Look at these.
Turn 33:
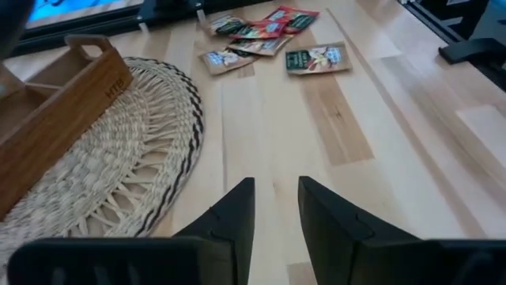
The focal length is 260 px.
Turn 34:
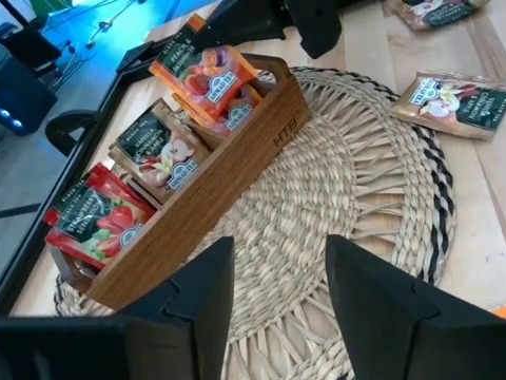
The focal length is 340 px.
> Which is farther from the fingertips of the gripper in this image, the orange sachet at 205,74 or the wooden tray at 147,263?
orange sachet
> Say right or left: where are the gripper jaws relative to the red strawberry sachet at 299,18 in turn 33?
left
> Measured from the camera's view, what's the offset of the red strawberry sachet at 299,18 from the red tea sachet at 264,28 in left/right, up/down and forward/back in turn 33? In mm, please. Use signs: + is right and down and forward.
(55, -23, 16)
